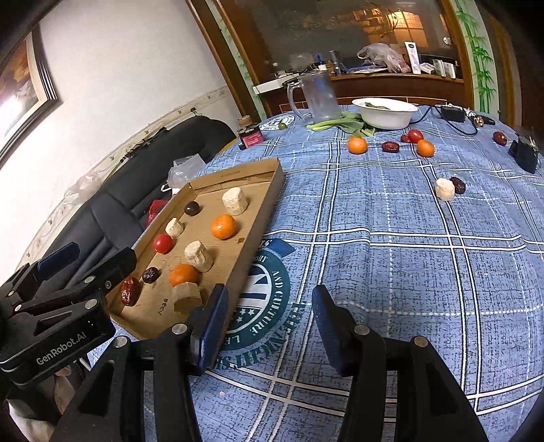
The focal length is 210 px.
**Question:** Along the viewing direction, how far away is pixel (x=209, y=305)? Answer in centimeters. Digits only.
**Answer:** 9.4

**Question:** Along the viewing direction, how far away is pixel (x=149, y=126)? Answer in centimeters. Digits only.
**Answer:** 111.1

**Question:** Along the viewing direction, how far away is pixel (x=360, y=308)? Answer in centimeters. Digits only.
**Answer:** 15.0

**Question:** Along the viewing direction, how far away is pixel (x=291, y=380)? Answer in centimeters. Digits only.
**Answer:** 12.8

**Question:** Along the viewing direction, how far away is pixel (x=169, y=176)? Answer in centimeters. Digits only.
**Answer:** 77.8

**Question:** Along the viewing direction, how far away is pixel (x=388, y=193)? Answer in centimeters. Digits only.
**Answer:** 22.9

